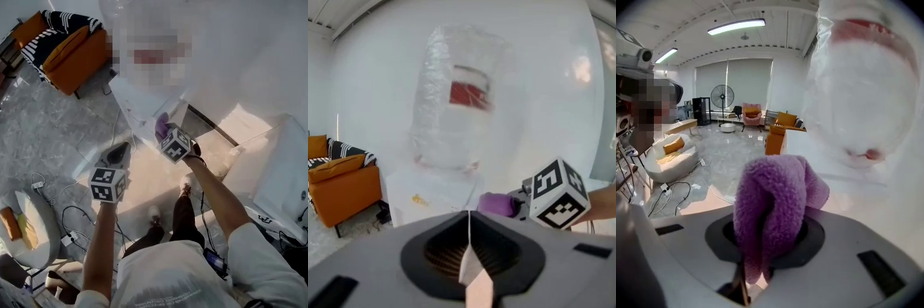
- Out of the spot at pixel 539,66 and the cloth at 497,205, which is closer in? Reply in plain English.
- Out of the spot at pixel 539,66 and the cloth at 497,205, closest to the camera is the cloth at 497,205.
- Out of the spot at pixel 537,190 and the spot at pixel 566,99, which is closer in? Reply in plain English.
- Out of the spot at pixel 537,190 and the spot at pixel 566,99, closest to the camera is the spot at pixel 537,190.
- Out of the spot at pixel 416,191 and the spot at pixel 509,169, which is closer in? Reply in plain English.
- Out of the spot at pixel 416,191 and the spot at pixel 509,169, closest to the camera is the spot at pixel 416,191.
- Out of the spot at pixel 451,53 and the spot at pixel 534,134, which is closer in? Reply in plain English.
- Out of the spot at pixel 451,53 and the spot at pixel 534,134, closest to the camera is the spot at pixel 451,53.
